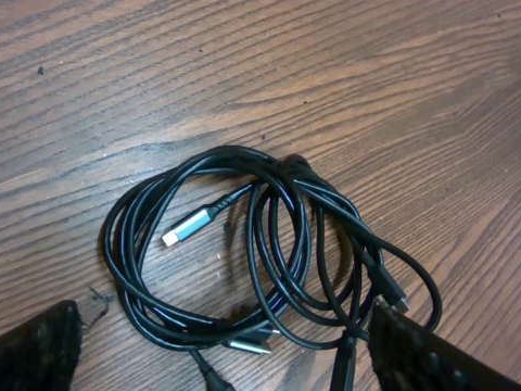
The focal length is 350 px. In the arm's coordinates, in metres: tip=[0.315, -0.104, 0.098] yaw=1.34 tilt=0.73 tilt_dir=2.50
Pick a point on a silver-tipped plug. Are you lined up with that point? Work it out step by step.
Silver-tipped plug: at (191, 226)
Where the gripper would land if lowered vertically: (161, 294)
Offset right in the picture ≈ 0.011 m
Offset up in the picture ≈ 0.036 m
Picture right, in the arm's axes = (cos(yaw), sin(yaw)) = (cos(1.34), sin(1.34)) = (0.229, 0.973)
Picture up, in the arm's axes = (-sin(yaw), cos(yaw)) = (-0.973, 0.229)
Move = offset right · picture right + offset up · picture up = 0.011 · (0.229, 0.973) + 0.036 · (-0.973, 0.229) = (-0.033, 0.019) m
Target = tip + move = (0.315, -0.104) + (-0.033, 0.019) = (0.282, -0.085) m
Length of the move = √((-0.033)² + 0.019²) = 0.038 m
Lined up (within 0.02 m)? 0.038 ≥ 0.02, so no
